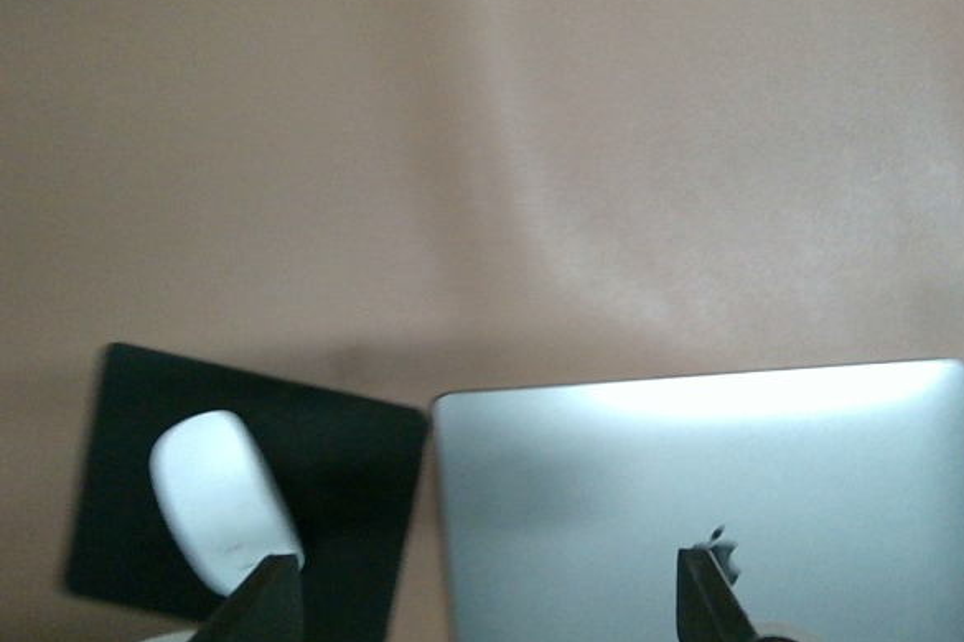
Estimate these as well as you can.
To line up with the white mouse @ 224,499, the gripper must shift left.
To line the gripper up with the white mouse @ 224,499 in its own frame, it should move 16.7 centimetres left and 5.6 centimetres down.
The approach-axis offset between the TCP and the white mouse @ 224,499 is 19.7 centimetres.
